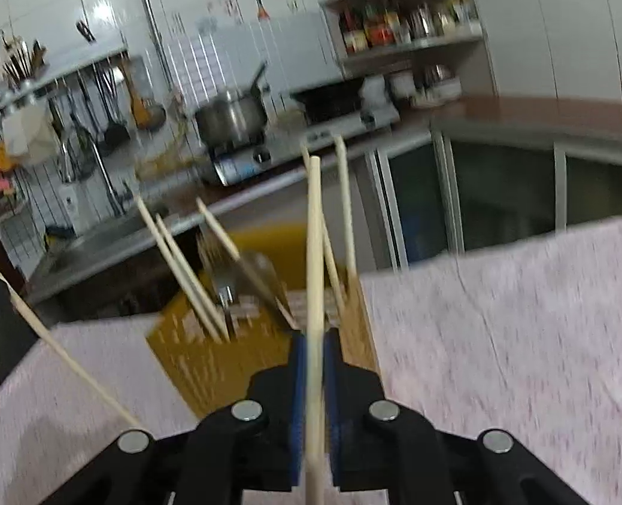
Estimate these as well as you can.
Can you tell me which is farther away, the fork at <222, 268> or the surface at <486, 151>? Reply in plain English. Comparing the surface at <486, 151> and the fork at <222, 268>, the more distant object is the surface at <486, 151>.
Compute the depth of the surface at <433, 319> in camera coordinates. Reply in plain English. In this image, the depth of the surface at <433, 319> is roughly 371 millimetres.
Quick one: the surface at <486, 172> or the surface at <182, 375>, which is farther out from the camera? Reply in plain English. Comparing how far the surface at <182, 375> and the surface at <486, 172> are from the camera, the farther is the surface at <486, 172>.
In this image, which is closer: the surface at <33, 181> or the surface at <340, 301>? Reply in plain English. For the surface at <33, 181> versus the surface at <340, 301>, closer to the camera is the surface at <340, 301>.
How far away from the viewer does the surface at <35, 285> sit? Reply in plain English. In camera coordinates, the surface at <35, 285> has a depth of 870 millimetres.
